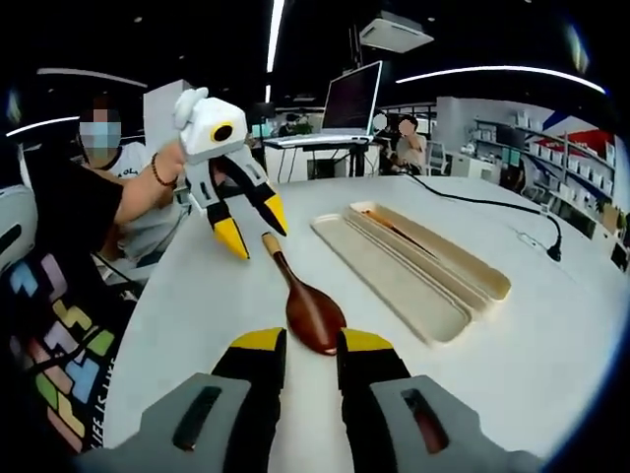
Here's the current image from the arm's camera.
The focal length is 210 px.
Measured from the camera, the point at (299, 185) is 0.51 m away.
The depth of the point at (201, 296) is 0.17 m.
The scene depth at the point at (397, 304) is 0.15 m.
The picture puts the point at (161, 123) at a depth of 3.15 m.
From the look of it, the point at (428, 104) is 4.23 m from the camera.
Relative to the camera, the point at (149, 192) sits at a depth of 0.27 m.
